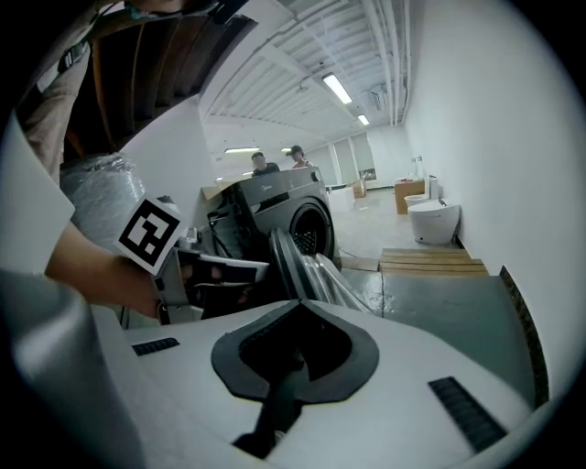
Range to the spot at pixel column 269, row 128, in m? -> about 3.23 meters
Tell which is farther away: the spot at pixel column 310, row 196 or the spot at pixel column 266, row 133. -> the spot at pixel column 266, row 133
Measure the spot at pixel column 382, row 220 to the spot at pixel column 187, row 201, straight line. (Unit: m) -> about 3.13 meters
The spot at pixel column 265, row 117 closer than the spot at pixel column 187, row 201? -> no
Depth comparison between the spot at pixel column 384, row 278 and the spot at pixel column 382, row 220: which is farther? -> the spot at pixel column 382, row 220
Could you work out the distance between the spot at pixel column 384, row 278 and the spot at pixel column 265, row 117, in m? -> about 3.79 meters
